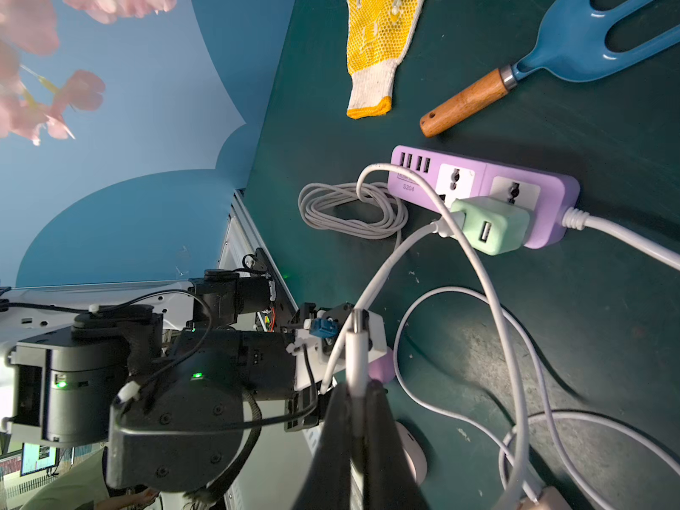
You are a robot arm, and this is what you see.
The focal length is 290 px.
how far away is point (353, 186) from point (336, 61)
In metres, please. 0.197
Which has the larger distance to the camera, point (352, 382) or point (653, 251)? point (653, 251)
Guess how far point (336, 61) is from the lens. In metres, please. 0.426
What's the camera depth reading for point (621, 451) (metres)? 0.186
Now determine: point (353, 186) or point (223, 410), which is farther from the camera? point (353, 186)
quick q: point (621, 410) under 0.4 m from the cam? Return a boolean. True
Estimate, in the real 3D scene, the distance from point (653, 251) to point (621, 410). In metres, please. 0.102
